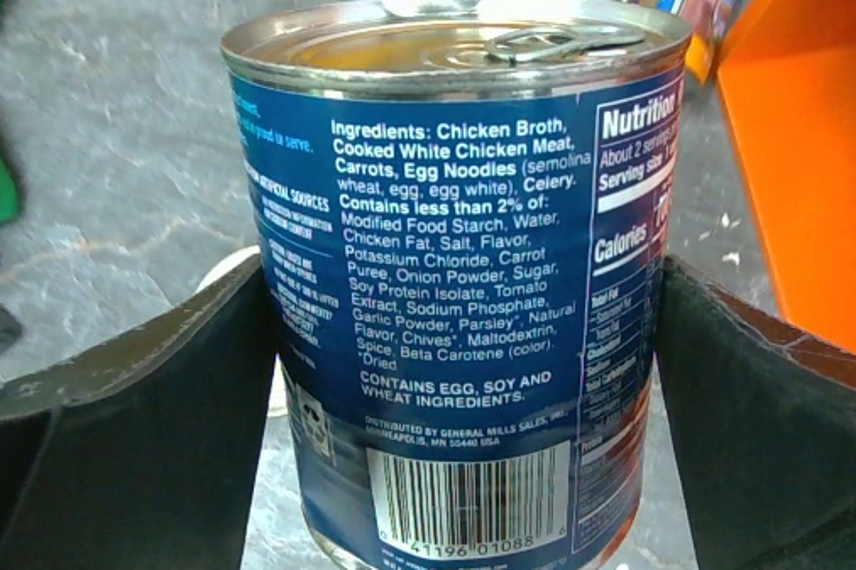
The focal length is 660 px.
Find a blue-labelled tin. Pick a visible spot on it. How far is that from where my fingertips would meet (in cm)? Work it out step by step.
Where the fingertips would meet: pixel (468, 276), depth ≈ 14.9 cm
Blue-labelled tin: pixel (459, 285), depth ≈ 9.9 cm
Forward = object depth - fingertip depth = 9.9 - 14.9 = -5.0 cm
Right of the fingertips ≈ -0.1 cm
Down from the fingertips ≈ -0.4 cm
Total distance = √(forward² + right² + down²) = √((-5.0)² + (-0.1)² + (-0.4)²) = 5.0 cm
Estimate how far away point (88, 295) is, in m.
0.436
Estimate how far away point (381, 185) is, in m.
0.095
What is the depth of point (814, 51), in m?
0.442
